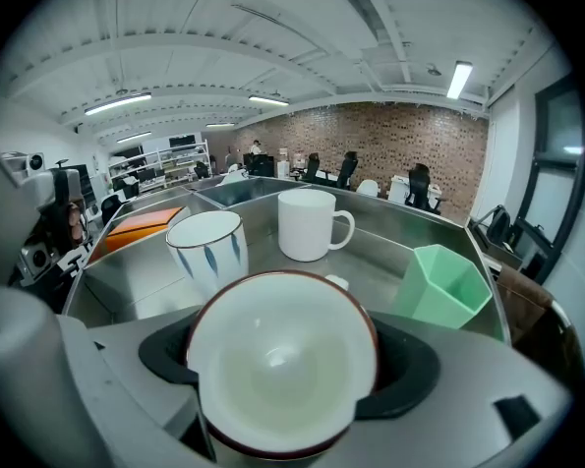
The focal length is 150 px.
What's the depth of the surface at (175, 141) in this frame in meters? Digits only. 4.28
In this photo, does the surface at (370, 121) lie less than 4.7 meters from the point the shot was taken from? Yes.
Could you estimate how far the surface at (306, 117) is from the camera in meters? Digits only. 3.69
